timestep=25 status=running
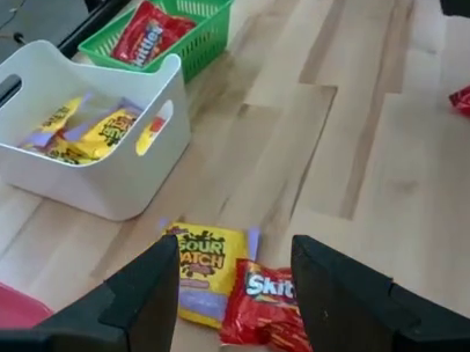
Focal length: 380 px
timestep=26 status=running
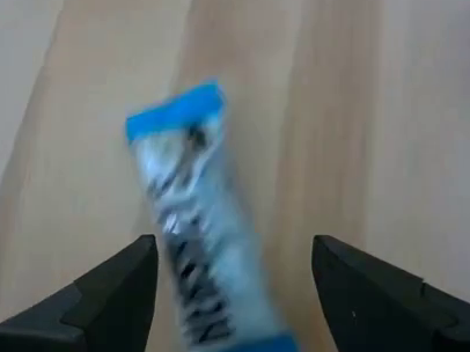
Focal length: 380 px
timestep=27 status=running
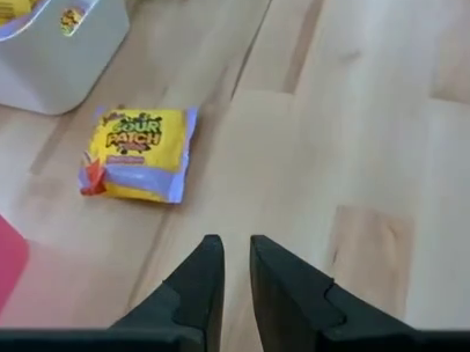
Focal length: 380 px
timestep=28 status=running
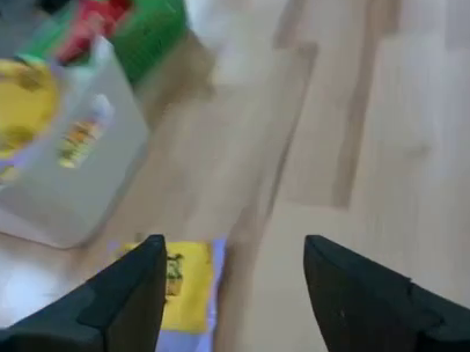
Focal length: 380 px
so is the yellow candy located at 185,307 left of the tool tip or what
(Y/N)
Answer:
Y
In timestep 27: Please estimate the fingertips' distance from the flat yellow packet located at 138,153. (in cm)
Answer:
about 15.5 cm
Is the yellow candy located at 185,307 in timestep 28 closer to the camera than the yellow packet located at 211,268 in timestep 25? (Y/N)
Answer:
Y
